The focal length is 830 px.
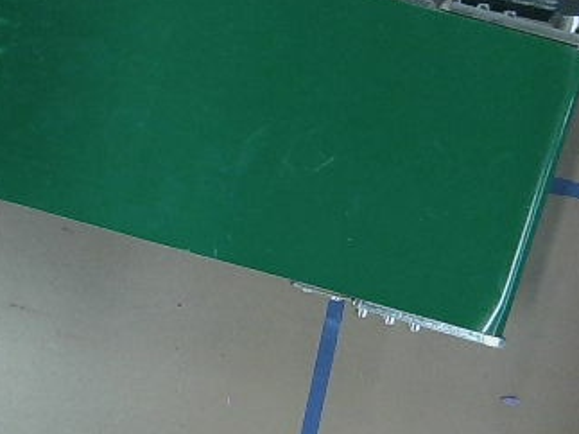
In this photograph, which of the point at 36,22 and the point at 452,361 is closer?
the point at 36,22

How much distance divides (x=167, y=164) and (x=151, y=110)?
2.8cm

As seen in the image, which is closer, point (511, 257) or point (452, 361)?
point (511, 257)

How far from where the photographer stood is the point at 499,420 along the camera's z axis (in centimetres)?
51.1

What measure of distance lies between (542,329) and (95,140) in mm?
284

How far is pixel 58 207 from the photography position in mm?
411

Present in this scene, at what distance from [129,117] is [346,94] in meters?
0.109

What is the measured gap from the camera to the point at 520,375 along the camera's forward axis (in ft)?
1.670

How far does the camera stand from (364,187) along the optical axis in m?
0.422

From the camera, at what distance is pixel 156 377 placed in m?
0.495

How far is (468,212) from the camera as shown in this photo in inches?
16.81

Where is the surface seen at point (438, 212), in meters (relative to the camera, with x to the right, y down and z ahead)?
(0.074, -0.002, 0.426)

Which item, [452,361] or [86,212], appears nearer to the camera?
[86,212]

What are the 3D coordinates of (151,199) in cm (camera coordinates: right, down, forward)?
(-7.0, -0.9, 41.6)

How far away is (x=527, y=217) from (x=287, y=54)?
0.145 m

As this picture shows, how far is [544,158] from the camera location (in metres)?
0.427

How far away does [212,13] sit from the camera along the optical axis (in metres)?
0.411

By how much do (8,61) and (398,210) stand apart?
0.687 ft

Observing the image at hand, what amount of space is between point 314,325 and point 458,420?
0.104 meters

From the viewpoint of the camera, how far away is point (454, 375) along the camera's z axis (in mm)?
506

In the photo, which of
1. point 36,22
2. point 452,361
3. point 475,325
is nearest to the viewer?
point 36,22

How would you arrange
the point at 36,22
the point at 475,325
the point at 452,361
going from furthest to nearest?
1. the point at 452,361
2. the point at 475,325
3. the point at 36,22

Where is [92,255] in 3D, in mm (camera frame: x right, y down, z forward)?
(-118, 23, 486)
